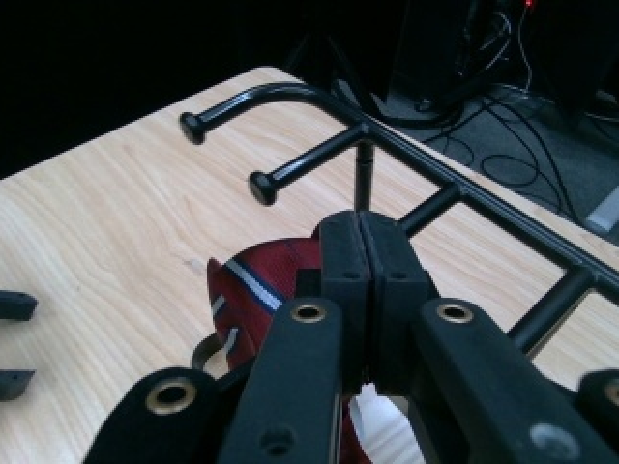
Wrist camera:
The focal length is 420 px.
The point at (138, 142) or the point at (72, 430), farther from camera? point at (138, 142)
I'm wondering how far the point at (426, 55) is from the point at (138, 142). (Unit: m) 1.208
So how far away from us is the point at (426, 55) in this picture, in m? 1.405
which of the point at (407, 87) and the point at (147, 256) does the camera see from farther away point at (407, 87)
